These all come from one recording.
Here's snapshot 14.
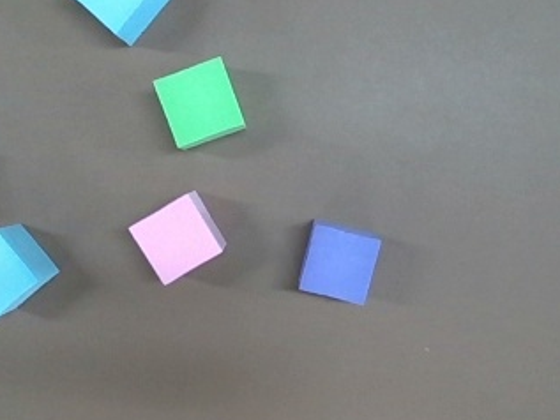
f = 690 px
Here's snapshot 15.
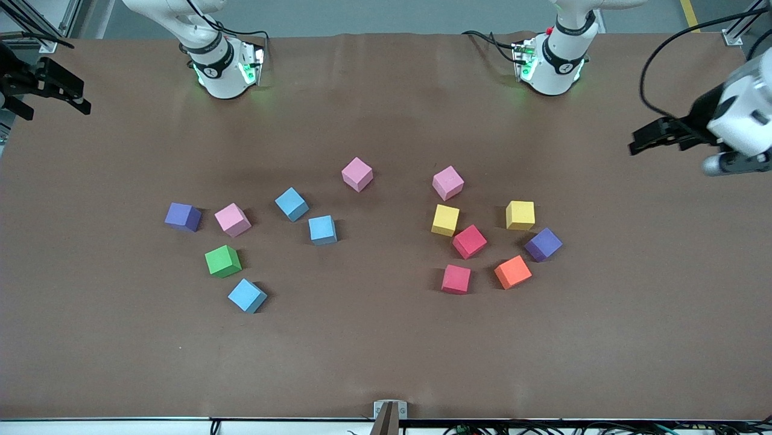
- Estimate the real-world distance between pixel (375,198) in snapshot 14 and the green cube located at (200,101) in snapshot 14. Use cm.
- approximately 19 centimeters
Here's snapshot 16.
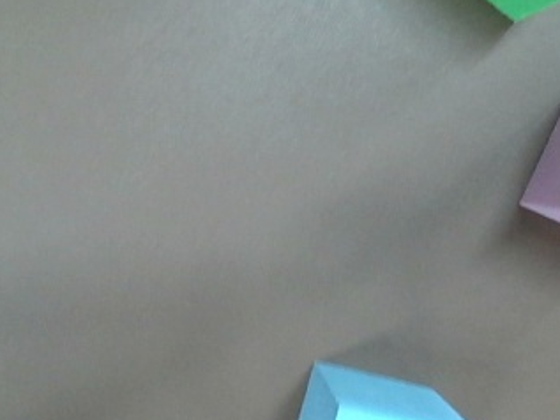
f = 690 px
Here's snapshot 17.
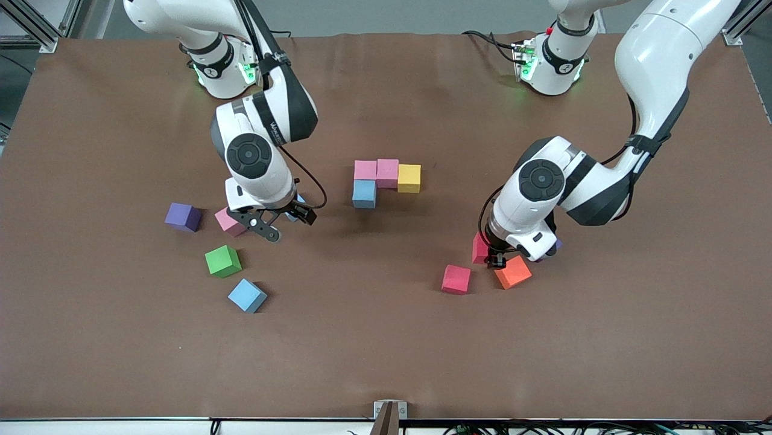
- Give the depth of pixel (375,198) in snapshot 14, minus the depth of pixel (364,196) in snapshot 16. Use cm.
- 34 centimeters
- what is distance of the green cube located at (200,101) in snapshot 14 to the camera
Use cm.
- approximately 59 centimeters
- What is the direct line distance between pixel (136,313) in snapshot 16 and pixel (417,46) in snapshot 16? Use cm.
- approximately 17 centimeters
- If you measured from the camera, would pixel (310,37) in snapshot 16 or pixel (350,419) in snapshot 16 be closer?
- pixel (350,419) in snapshot 16
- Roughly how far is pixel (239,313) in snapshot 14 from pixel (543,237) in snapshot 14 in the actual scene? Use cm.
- approximately 30 centimeters
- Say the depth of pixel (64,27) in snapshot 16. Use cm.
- approximately 29 centimeters
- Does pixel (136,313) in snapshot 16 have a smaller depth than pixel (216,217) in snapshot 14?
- yes
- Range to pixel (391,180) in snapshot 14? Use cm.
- approximately 65 centimeters
